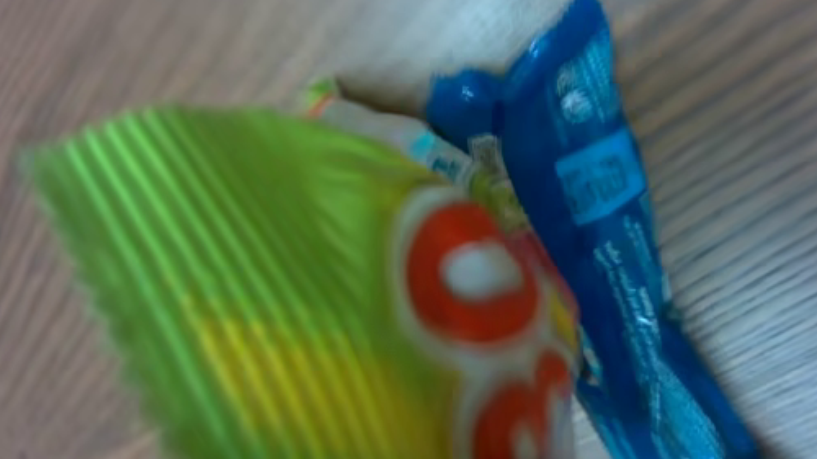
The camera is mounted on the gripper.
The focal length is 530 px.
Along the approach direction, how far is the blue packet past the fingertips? Estimated 8.9 cm.
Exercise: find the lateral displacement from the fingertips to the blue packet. From here, 2.7 cm to the right.
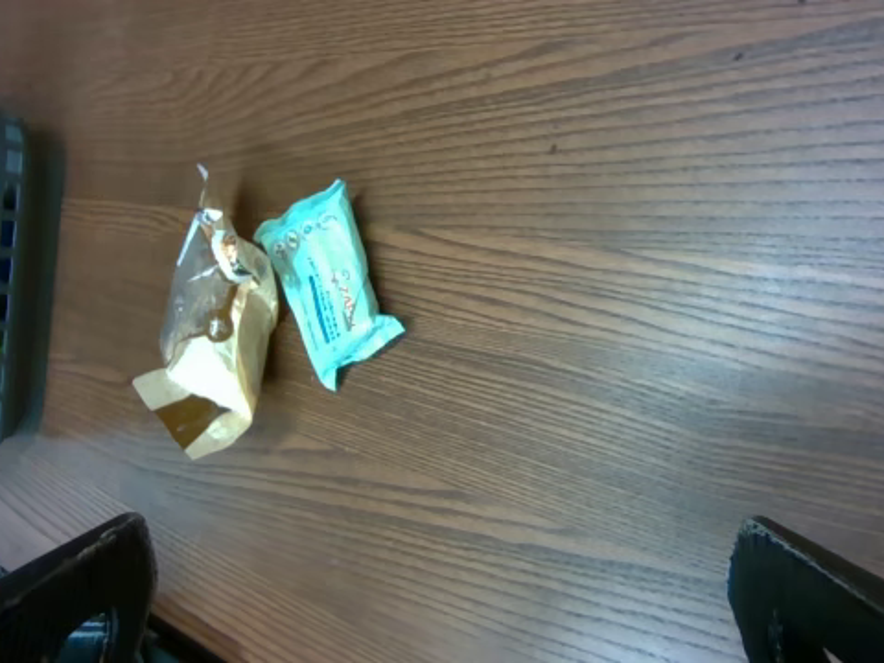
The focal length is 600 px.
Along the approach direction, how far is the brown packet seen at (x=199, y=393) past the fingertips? Estimated 28.5 cm.
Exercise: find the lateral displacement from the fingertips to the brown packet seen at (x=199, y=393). From here, 16.8 cm to the left.
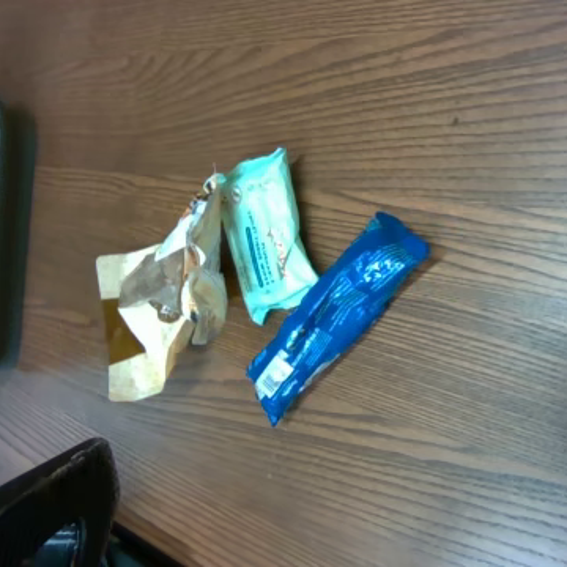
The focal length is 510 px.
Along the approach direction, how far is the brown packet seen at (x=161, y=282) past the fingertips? Estimated 29.7 cm.
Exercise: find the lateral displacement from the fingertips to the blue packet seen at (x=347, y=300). From here, 0.9 cm to the left.
